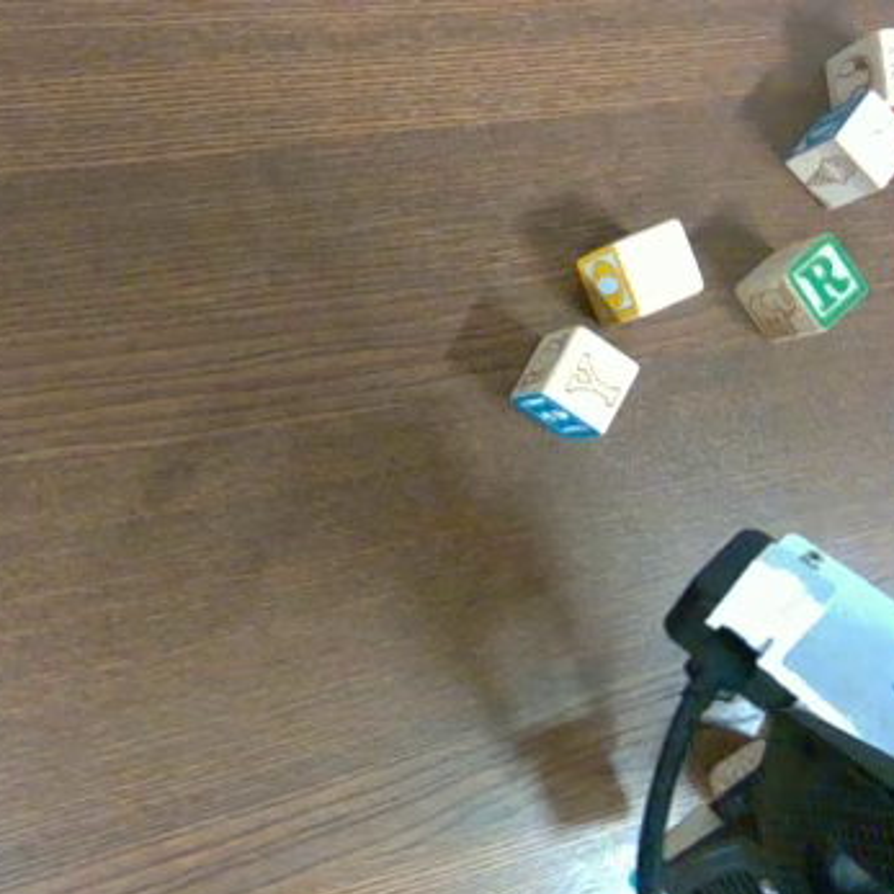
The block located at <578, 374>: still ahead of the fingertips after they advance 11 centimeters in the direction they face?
yes

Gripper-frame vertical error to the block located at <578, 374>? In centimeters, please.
The TCP, moving up or down in gripper coordinates to center on the block located at <578, 374>, needs to go 3.4 centimeters down.

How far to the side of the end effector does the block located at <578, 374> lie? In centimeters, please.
The arm's lateral step to align the jaws with the block located at <578, 374> is 8.3 centimeters right.

